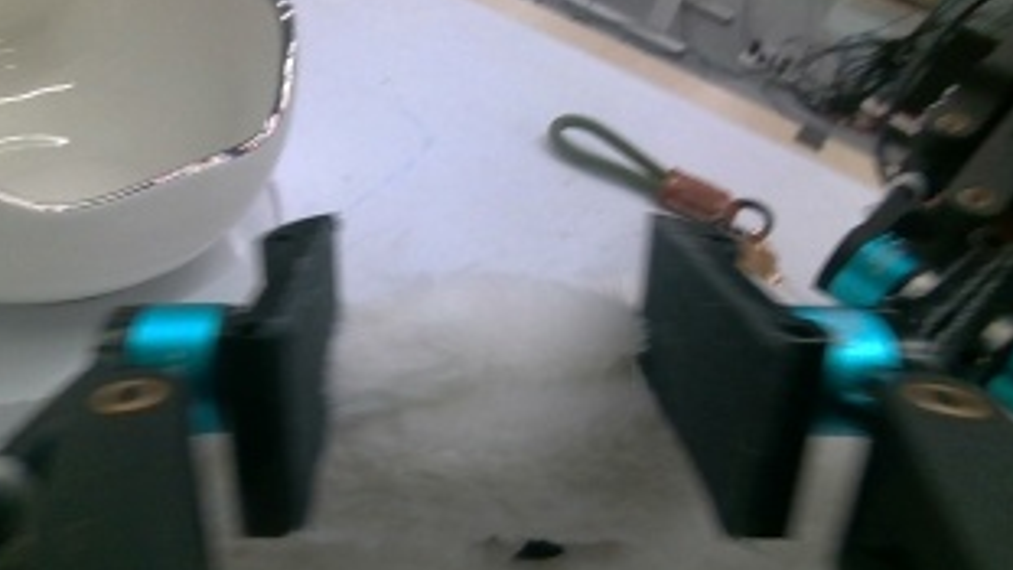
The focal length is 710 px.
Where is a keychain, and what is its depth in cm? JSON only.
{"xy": [675, 190], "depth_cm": 35.6}
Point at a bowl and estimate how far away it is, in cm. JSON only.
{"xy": [21, 34], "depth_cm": 22.0}
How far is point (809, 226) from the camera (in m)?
0.389
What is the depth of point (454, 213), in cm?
31.0
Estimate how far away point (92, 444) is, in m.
0.063
